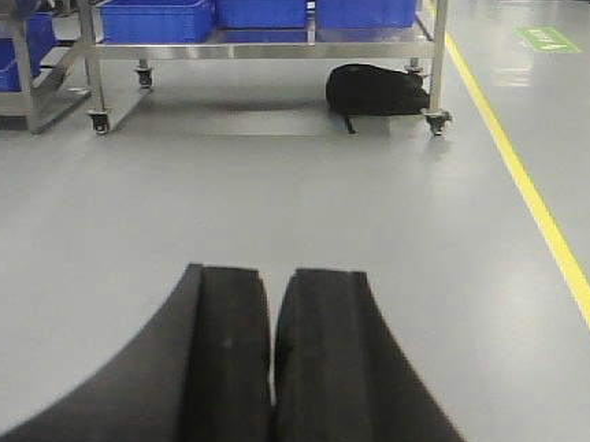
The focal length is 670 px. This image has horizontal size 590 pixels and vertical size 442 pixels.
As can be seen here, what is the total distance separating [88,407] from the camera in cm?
7.5

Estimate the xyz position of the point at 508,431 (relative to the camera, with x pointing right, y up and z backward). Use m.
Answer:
(0.402, -0.395, -1.355)

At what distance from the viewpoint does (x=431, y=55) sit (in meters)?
2.631

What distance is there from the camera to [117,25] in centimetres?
268.0

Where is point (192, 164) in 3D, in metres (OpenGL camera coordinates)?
(-0.377, 0.208, -2.495)

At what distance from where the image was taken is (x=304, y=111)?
119.48 inches

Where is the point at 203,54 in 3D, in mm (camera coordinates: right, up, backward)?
(-362, 667, -2657)

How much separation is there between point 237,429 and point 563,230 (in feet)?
7.083

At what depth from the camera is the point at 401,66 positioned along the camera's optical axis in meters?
3.714

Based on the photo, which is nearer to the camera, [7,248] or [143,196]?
[7,248]

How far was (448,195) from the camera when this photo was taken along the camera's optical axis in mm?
2290

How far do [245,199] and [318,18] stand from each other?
109.3cm

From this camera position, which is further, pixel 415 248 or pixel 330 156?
pixel 330 156

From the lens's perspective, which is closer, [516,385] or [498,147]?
[516,385]

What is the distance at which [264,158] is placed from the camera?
2552mm

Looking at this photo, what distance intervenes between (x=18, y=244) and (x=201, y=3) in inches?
51.08

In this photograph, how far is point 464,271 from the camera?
1.860 metres

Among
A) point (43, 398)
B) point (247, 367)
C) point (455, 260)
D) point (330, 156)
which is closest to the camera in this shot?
point (247, 367)

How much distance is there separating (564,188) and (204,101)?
63.66 inches

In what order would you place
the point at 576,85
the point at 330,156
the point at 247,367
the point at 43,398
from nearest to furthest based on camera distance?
the point at 247,367 → the point at 43,398 → the point at 330,156 → the point at 576,85

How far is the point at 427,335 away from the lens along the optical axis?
1.612 meters

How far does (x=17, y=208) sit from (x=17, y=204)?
0.122ft

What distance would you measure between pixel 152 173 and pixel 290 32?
921 millimetres
